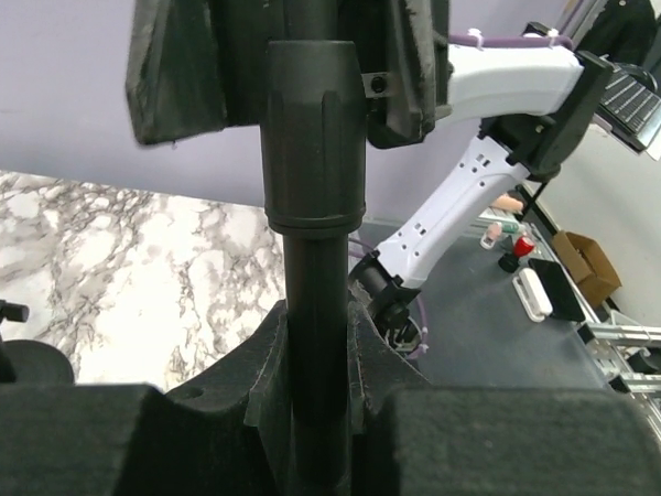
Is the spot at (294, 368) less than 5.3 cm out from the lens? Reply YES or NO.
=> NO.
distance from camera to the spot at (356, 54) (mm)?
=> Around 101 mm.
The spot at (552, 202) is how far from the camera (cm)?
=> I'd estimate 273.3 cm.
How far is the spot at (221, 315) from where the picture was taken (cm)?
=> About 59.9 cm from the camera.
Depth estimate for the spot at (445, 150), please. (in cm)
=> The depth is 79.6 cm.
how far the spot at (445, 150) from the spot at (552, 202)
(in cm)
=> That's roughly 229.0 cm.
